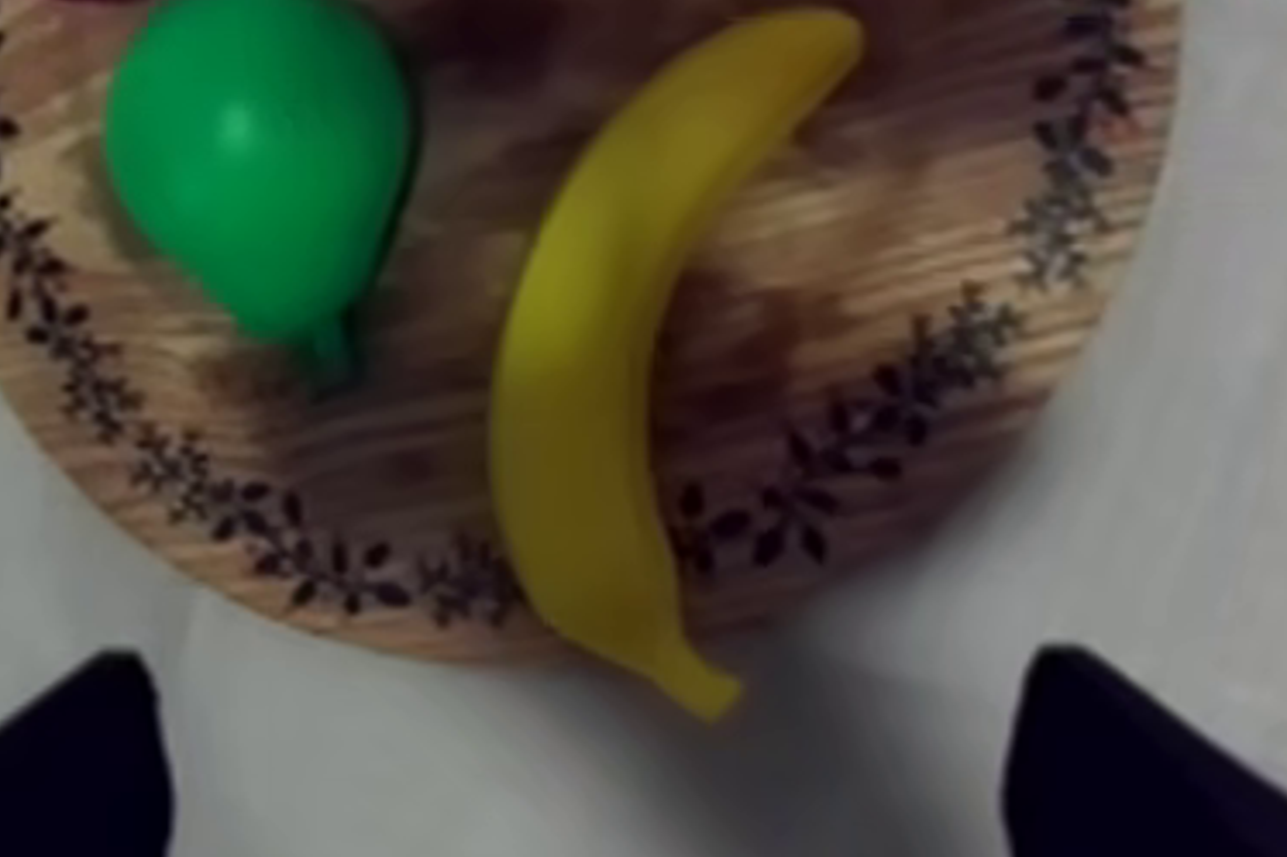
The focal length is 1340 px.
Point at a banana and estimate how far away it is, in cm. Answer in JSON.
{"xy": [710, 118], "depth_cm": 25.4}
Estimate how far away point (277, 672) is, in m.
0.321
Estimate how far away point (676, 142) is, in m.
0.254
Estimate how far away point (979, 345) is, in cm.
27.8
